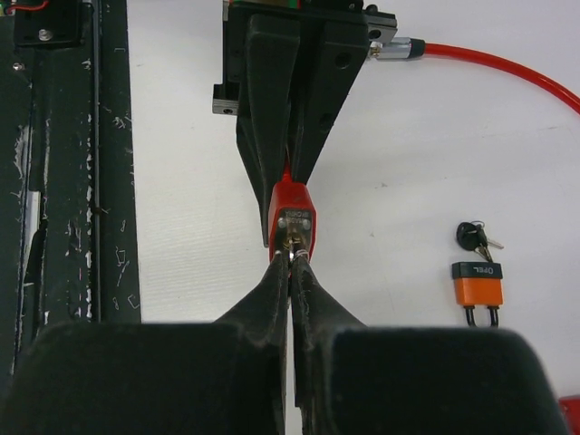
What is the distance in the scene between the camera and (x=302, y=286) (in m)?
0.107

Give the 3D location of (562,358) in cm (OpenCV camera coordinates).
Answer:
(26.7, 13.6, 34.8)

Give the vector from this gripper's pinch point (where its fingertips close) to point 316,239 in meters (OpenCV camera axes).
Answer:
(0.025, 0.000, 0.217)

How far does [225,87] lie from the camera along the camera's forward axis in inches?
8.44

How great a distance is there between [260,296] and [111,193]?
333 mm

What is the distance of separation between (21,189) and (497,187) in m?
0.513

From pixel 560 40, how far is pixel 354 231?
1.408ft

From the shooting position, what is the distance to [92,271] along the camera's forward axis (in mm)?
340

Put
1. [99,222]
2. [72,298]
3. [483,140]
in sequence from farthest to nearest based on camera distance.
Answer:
[483,140] → [99,222] → [72,298]

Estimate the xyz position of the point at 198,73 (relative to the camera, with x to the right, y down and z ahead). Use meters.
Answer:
(-0.113, -0.177, 0.422)

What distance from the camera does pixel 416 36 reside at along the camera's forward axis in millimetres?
474

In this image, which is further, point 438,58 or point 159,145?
point 438,58

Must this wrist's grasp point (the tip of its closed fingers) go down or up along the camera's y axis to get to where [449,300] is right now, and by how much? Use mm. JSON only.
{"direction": "down", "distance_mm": 61}

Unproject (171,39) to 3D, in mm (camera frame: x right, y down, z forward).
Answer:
(-151, -226, 436)

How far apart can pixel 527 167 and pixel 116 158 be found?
1.556ft

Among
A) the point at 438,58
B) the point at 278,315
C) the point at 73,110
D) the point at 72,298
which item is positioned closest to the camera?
the point at 278,315

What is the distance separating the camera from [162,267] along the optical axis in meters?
0.344

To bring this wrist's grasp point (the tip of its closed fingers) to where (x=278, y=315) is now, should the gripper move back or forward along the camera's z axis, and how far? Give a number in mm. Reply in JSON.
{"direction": "back", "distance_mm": 63}

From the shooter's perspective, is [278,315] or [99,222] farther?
[99,222]

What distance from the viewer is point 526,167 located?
41.9cm

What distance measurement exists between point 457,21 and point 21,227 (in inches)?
23.21

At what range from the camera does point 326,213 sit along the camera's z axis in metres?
0.377

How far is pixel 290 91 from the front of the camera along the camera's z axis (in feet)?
0.592

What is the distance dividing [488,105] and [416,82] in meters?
0.095

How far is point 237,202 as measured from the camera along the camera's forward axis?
37.2 centimetres

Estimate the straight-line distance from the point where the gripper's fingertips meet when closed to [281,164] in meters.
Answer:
0.063
